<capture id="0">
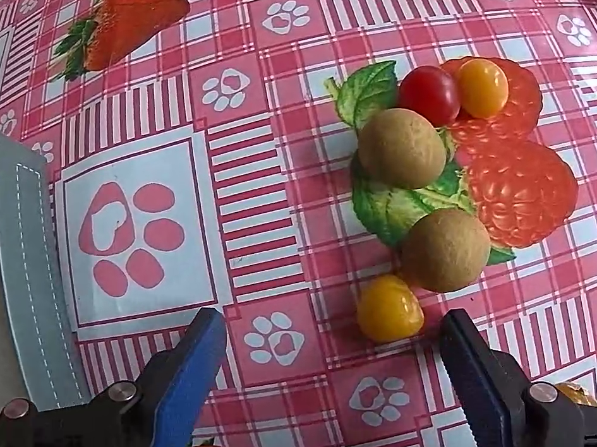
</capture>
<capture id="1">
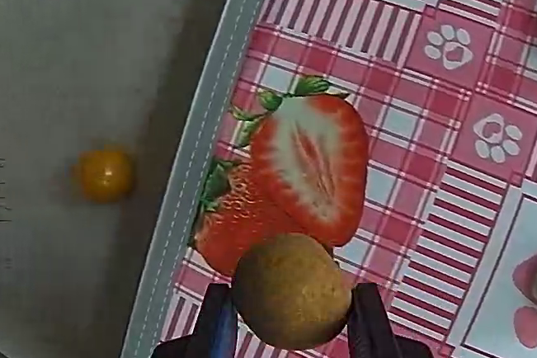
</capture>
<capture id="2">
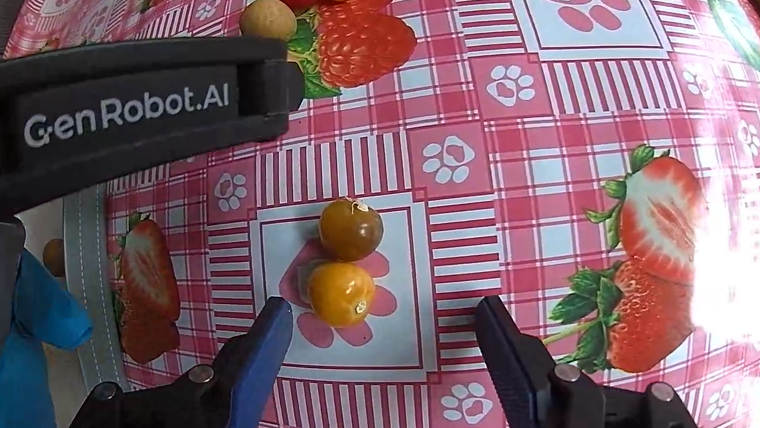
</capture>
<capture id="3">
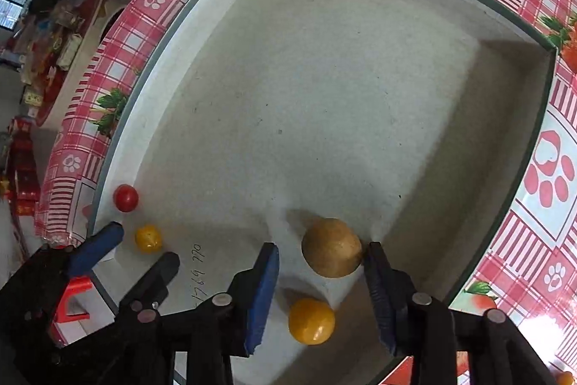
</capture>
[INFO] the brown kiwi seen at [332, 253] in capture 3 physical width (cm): 2.9
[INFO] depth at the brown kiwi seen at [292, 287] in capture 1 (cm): 10.7
